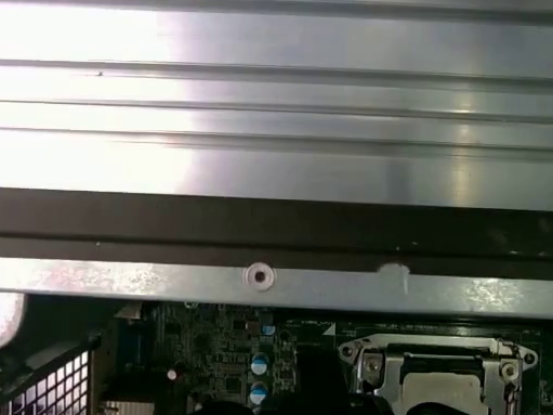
- deeper of the socket located at column 436, row 363 and the spot at pixel column 298, row 269: the socket located at column 436, row 363
- the spot at pixel column 352, row 374 depth from viewpoint: 0.219 m
- the spot at pixel column 12, row 124 depth value: 0.254 m
- depth at the spot at pixel column 445, row 326: 0.216 m
- the spot at pixel column 297, row 348 depth (from camera): 0.221 m
- measured depth of the spot at pixel column 495, row 143: 0.248 m
